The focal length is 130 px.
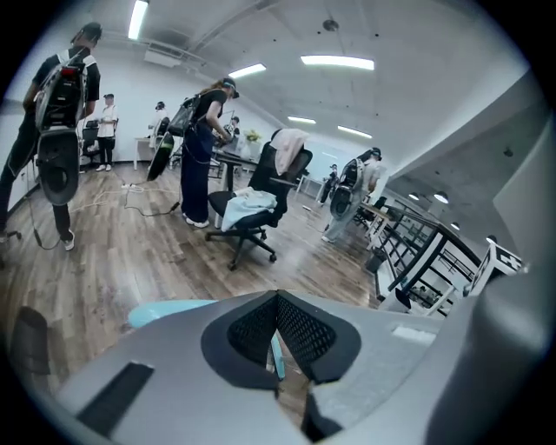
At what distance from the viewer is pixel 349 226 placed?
335.3cm

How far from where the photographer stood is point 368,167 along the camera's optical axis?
1.504 meters

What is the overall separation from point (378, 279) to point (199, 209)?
2275 millimetres

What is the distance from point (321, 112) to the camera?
420.4 centimetres

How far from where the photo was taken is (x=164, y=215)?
3.992 feet

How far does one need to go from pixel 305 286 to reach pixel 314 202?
3.829m

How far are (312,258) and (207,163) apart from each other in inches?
58.42

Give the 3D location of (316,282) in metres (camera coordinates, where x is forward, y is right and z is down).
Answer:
(1.148, 0.372, 0.543)

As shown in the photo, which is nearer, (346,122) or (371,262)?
(371,262)

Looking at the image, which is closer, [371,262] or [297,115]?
[371,262]

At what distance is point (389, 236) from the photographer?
199.7 cm

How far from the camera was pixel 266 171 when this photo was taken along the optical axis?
1.178 meters

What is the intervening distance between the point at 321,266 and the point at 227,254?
1007 millimetres

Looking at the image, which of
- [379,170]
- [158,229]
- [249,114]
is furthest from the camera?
[249,114]

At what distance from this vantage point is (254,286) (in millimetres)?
911

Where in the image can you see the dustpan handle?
[165,310]

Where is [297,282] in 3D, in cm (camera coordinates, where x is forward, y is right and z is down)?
(107.1, 17.7, 50.7)

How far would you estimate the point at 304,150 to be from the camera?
3.337 ft
